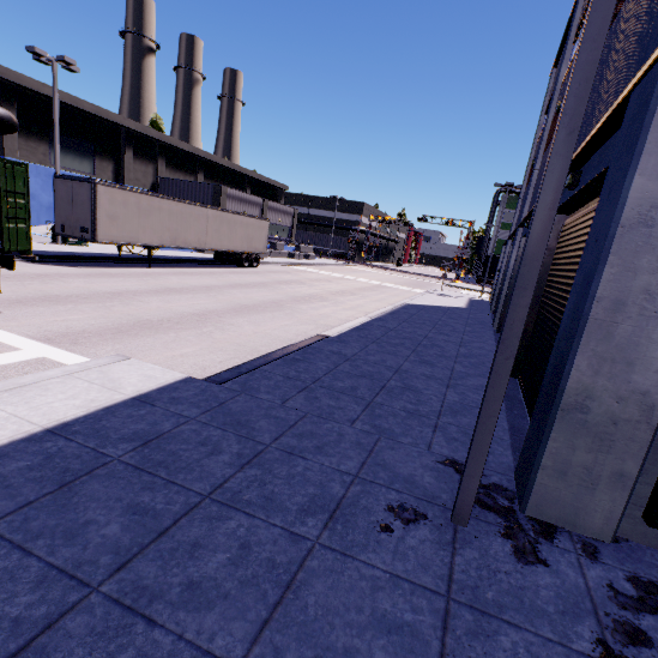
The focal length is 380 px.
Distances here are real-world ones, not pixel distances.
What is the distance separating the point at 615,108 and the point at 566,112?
2293 mm

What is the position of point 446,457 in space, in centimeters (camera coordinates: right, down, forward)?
(173, 189, 549)

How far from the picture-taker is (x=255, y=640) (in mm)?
2611

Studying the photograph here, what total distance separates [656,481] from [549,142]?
15.6 metres

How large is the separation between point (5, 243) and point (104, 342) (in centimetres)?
314

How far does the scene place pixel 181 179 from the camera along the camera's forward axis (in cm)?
4500

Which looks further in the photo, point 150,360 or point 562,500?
point 150,360

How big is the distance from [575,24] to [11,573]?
2349cm

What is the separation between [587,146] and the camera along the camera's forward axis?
6.11 meters

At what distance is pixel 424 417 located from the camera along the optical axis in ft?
22.2

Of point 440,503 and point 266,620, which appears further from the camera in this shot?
point 440,503

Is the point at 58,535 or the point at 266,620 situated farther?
the point at 58,535

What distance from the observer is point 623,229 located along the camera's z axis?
3.66m

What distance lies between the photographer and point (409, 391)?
801 centimetres

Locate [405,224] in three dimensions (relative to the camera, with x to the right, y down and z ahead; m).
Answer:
(13.65, -18.20, 67.83)

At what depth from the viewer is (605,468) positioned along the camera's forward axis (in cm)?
399

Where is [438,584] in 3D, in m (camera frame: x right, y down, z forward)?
(0.97, 2.27, 3.26)

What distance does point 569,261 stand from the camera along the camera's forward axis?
780 centimetres

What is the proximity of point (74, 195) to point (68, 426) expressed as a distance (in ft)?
58.0

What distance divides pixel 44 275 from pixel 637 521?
753 inches

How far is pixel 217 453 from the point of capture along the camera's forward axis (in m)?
4.79

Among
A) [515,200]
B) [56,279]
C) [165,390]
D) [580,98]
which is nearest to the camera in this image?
[580,98]

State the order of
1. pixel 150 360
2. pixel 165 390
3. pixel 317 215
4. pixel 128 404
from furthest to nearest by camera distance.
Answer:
1. pixel 317 215
2. pixel 150 360
3. pixel 165 390
4. pixel 128 404
